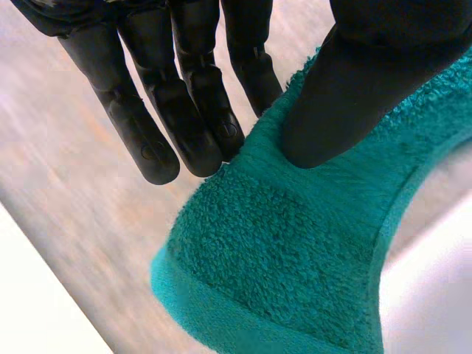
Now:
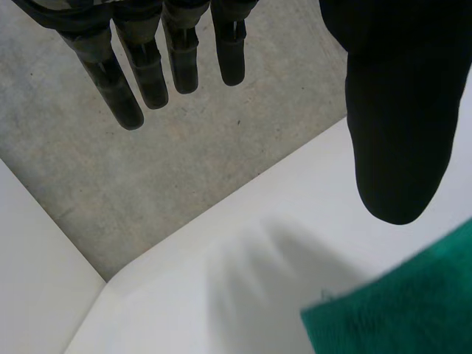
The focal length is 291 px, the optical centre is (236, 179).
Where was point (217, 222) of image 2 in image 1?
out of view
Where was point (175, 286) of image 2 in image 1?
out of view
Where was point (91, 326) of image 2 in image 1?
out of view
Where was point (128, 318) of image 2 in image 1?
out of view
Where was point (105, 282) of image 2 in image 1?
out of view
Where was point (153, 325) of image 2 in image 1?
out of view
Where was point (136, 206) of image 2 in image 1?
out of view
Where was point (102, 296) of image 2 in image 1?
out of view
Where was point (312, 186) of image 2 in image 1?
out of view
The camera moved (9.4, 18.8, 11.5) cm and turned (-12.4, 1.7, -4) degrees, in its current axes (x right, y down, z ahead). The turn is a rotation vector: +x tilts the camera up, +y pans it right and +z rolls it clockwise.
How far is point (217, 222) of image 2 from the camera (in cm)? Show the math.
Same point in image 1: out of view, so can't triangulate
Depth ≈ 43.6 cm
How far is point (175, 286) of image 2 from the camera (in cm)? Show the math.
Same point in image 1: out of view, so can't triangulate
Depth ≈ 32.8 cm
